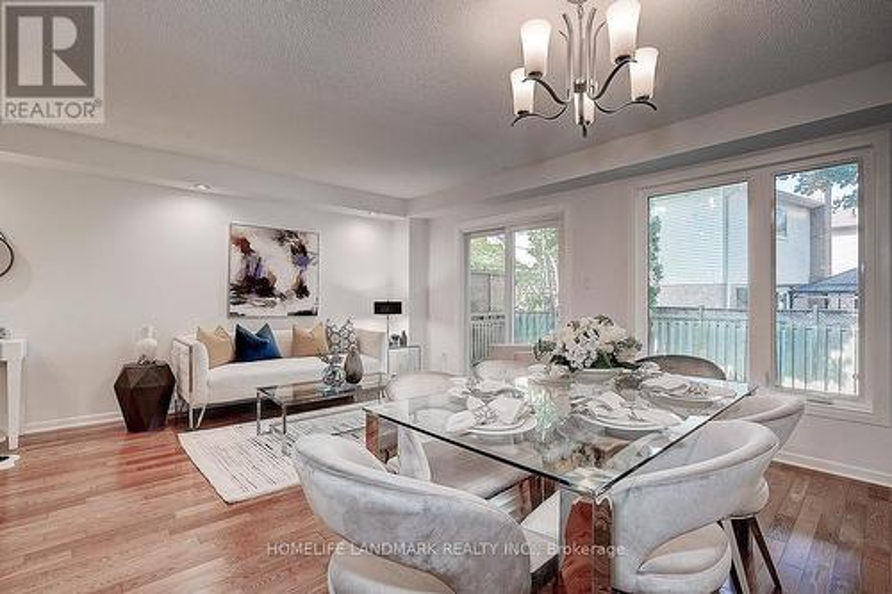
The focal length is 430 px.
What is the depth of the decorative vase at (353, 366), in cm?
375.2
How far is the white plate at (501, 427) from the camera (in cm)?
144.1
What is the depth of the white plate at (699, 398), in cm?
180.7
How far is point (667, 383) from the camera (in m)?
1.931
